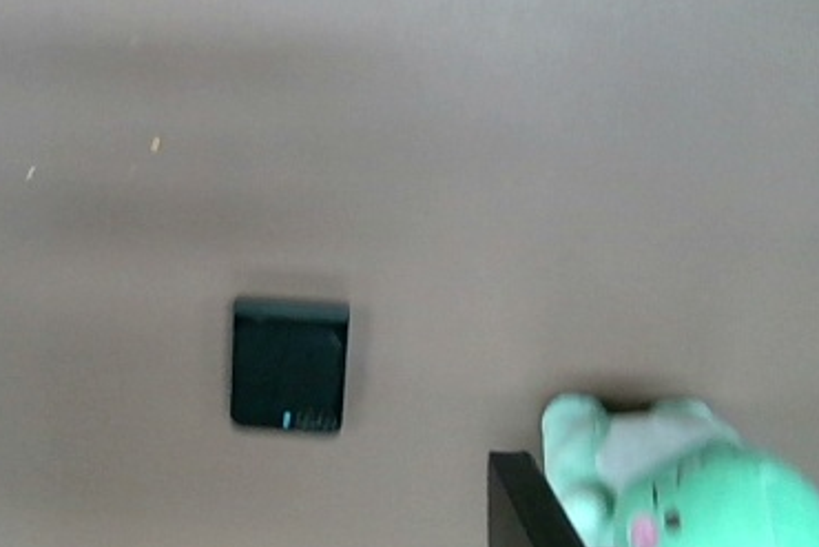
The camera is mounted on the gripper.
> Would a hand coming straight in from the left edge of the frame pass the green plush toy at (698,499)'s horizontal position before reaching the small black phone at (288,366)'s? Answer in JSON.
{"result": "no"}
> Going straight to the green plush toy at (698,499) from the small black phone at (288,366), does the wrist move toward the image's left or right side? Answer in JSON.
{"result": "right"}
